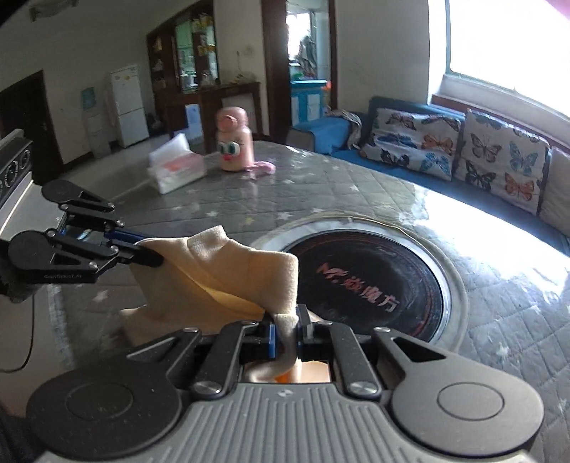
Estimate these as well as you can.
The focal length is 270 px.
Checking the spot at (96, 68) against the spot at (385, 126), the one with less depth is the spot at (385, 126).
Between the spot at (398, 368) and the spot at (435, 123), the lens is nearest to the spot at (398, 368).
From the lens, the spot at (91, 117) is about 3.22 m away.
